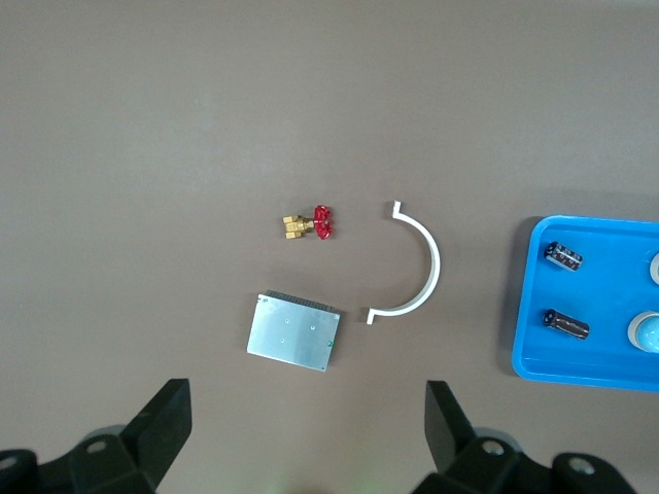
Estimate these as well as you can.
After spinning the image a half circle, would the white curved clamp lie right or left of centre?
left

To get the white curved clamp more centred, should the arm rotate the camera a bit right?
yes

